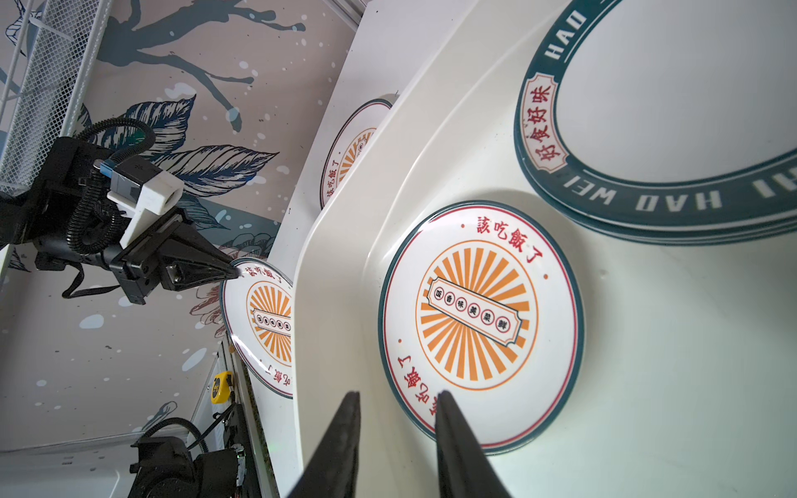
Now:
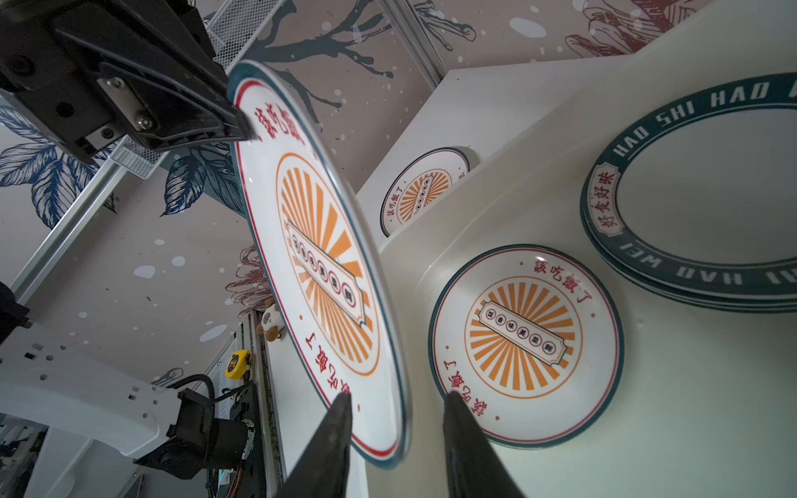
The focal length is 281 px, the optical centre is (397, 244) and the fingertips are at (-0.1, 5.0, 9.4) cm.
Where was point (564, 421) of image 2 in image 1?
[529, 412]
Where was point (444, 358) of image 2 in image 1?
[397, 354]
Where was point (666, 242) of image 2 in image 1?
[619, 164]
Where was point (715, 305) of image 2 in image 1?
[689, 242]
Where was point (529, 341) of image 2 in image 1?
[481, 320]
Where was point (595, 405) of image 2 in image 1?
[560, 388]
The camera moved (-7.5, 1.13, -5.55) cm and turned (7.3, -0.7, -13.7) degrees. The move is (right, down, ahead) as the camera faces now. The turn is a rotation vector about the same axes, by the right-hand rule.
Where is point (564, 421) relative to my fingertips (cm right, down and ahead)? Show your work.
In image 1: (529, 412)
Lens distortion: small
With the camera's turn undone = (529, 412) rotated by (-7.3, 0.7, 13.7) degrees = (494, 497)
Parallax in y = 497 − 421 = 76 px
Pixels from centre = 497 − 244 = 253 px
Depth = (focal length × move down − pixels from centre × move ahead) / parallax = (281 × 1.13 − 253 × (-5.55)) / 76 = (317.53 − (-1404.15)) / 76 = 1721.68 / 76 = 22.7 cm
Right of the camera ≈ 13.6 cm
Down from the camera ≈ 13.5 cm
Offset = (right, down, depth) − fingertips = (13.6, 13.5, 22.7) − (-0.1, 5.0, 9.4) = (13.7, 8.5, 13.3) cm
Between the fingers? no
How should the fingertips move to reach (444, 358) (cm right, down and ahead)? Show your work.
In image 1: (397, 354)
Lens distortion: small
With the camera's turn undone = (397, 354) rotated by (-7.3, 0.7, 13.7) degrees = (368, 394)
Parallax in x = 368 − 444 = -76 px
Pixels from centre = 368 − 397 = -29 px
Depth = (focal length × move right − pixels from centre × move ahead) / parallax = (281 × (-7.5) − (-29) × (-5.55)) / (-76) = (-2107.5 − 160.95) / (-76) = -2268.45 / (-76) = 29.8 cm
Right of the camera ≈ 5.0 cm
Down from the camera ≈ 11.4 cm
Offset = (right, down, depth) − fingertips = (5.0, 11.4, 29.8) − (-0.1, 5.0, 9.4) = (5.1, 6.4, 20.4) cm
Between the fingers? no
